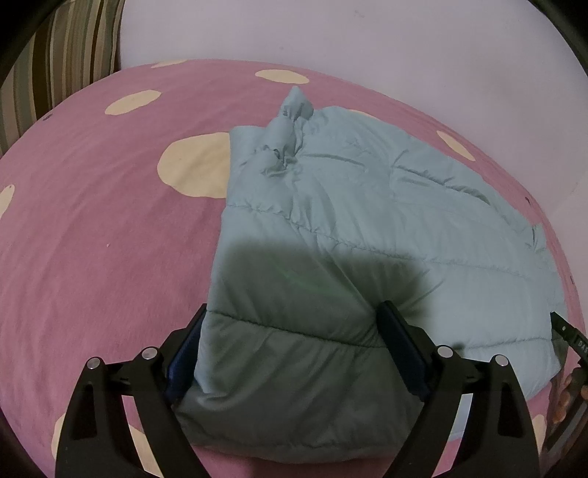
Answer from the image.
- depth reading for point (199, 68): 35.2 centimeters
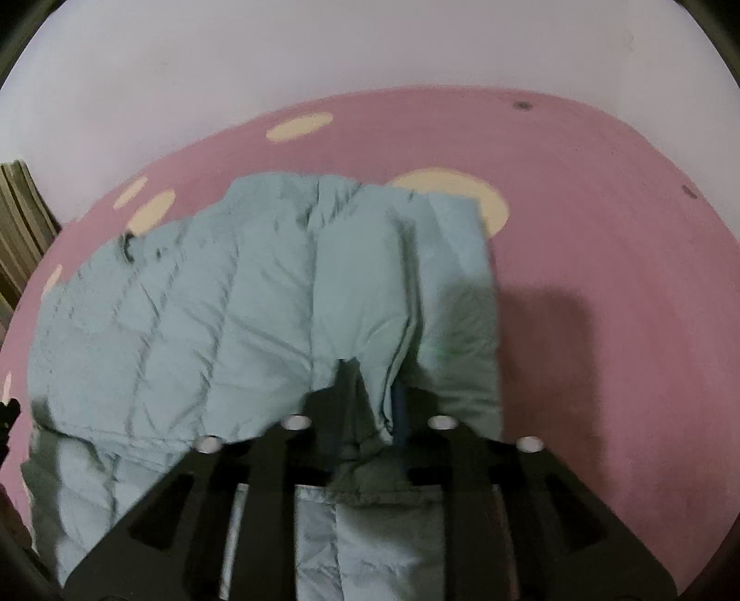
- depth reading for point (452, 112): 34.8 centimeters
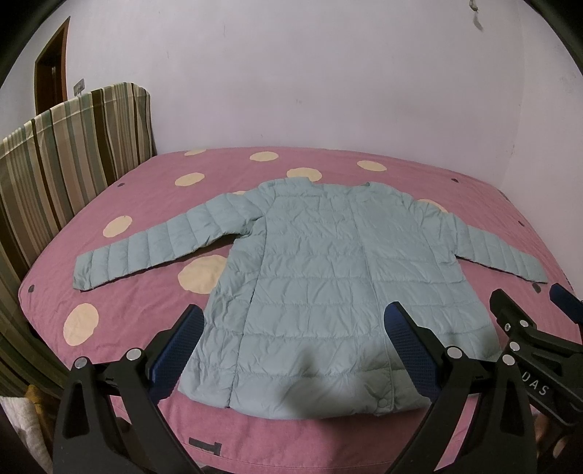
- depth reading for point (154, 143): 94.2 centimeters
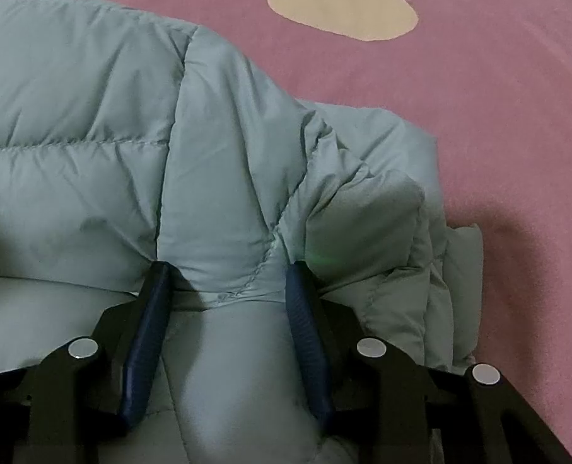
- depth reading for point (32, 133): 9.5 centimeters
